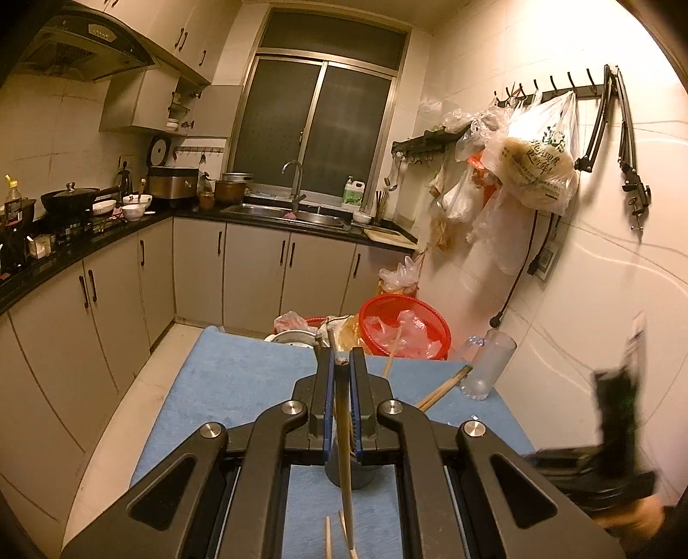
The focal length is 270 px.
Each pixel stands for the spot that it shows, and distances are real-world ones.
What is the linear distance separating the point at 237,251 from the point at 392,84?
5.564ft

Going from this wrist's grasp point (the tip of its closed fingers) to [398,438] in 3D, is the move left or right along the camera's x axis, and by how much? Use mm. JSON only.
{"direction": "right", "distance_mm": 17}

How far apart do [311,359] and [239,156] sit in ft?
5.893

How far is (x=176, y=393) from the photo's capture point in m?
0.351

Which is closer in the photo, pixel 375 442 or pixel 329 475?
pixel 375 442

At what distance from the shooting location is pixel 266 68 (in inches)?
56.83

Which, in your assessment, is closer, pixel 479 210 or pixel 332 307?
pixel 479 210

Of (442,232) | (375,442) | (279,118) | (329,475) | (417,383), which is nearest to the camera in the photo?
(375,442)

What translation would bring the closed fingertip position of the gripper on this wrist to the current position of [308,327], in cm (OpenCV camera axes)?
(-12.4, 11.4, 81.7)

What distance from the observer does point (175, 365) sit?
123.2 cm

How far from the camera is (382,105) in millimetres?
1678

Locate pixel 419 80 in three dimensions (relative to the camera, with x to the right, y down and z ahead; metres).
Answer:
(0.592, -1.586, 1.508)

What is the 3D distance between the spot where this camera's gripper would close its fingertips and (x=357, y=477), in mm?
252

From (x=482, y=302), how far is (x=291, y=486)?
2.675 ft

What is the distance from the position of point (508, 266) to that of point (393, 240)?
806 mm

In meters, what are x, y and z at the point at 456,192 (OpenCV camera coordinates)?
(0.443, -0.368, 0.920)

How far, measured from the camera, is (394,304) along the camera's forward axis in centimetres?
99.8

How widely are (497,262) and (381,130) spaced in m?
1.579

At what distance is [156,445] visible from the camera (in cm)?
25.3

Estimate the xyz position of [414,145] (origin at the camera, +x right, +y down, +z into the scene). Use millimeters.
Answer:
(415, -810, 1324)

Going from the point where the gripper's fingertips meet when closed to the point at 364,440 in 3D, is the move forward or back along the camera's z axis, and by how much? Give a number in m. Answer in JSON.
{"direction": "back", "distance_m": 0.064}

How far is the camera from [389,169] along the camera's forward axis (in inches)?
69.97

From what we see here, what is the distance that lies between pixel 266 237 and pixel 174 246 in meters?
0.584

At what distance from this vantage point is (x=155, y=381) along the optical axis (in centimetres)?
107.6

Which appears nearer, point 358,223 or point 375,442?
point 375,442

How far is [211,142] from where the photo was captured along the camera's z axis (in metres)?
1.566

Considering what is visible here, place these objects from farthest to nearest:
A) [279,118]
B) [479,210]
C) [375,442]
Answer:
[279,118] > [479,210] > [375,442]
